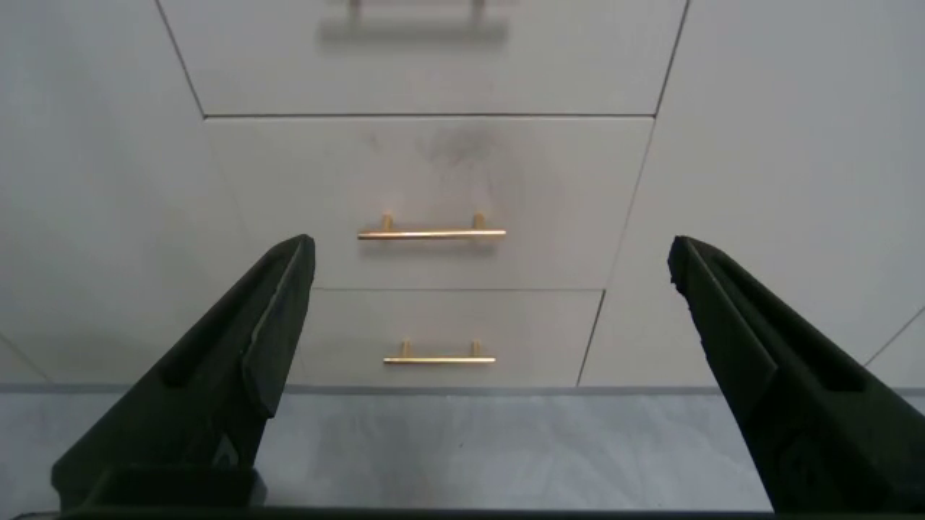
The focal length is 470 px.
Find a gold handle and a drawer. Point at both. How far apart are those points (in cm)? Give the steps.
Gold handle: at (406, 360), depth ≈ 66.5 cm
Drawer: at (531, 57), depth ≈ 36.0 cm
Offset across the image ≈ 32.4 cm
Depth offset = 66.5 - 36.0 = 30.5 cm
Distance = √(offset across the image² + depth offset²) = √(32.4² + 30.5²) = 44.5 cm
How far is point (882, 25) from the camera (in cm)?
33.8
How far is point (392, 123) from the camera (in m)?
0.404
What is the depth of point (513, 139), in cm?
41.4
